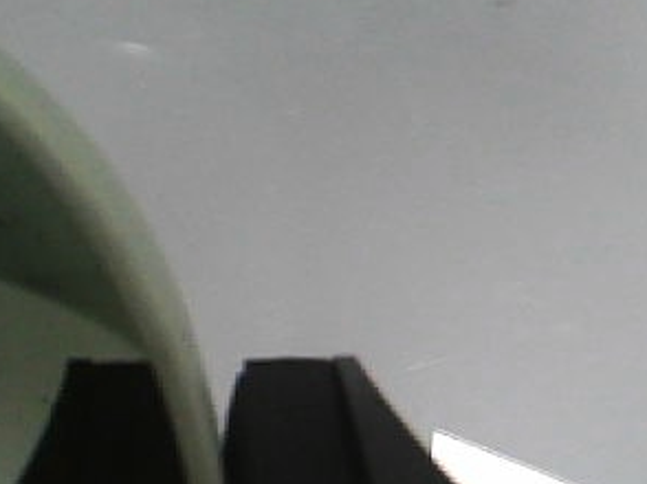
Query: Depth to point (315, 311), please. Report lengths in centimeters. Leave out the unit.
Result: 22.3
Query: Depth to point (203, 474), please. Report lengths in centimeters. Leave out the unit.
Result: 9.7
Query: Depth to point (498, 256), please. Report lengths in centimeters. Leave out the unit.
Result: 22.2
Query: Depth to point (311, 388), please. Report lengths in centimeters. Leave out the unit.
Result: 11.1
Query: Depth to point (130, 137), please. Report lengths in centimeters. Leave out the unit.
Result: 21.9
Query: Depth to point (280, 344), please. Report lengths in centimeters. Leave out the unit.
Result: 22.4
